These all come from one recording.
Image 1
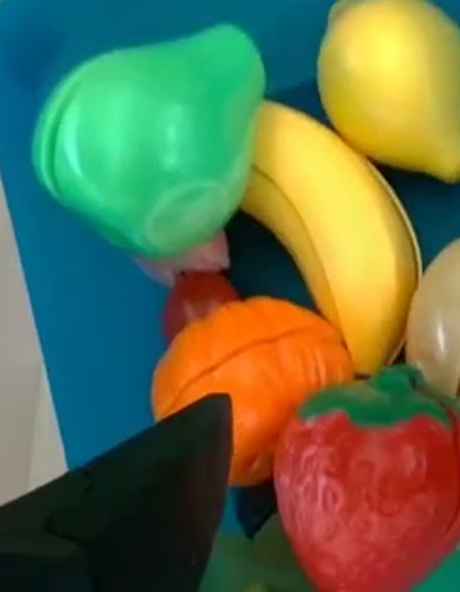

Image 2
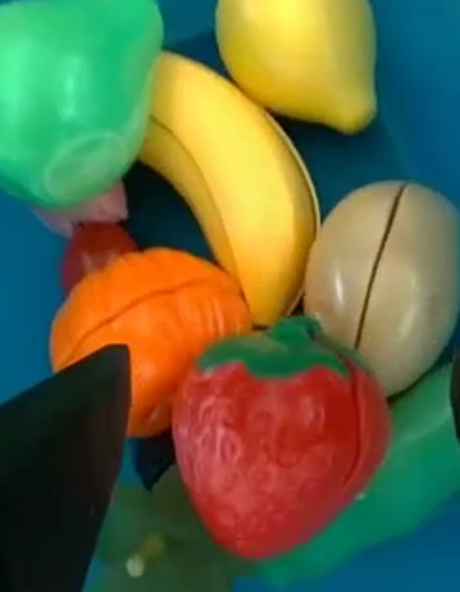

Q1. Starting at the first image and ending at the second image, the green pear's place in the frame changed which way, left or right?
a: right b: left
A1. b

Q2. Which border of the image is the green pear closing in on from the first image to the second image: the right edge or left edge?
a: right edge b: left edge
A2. b

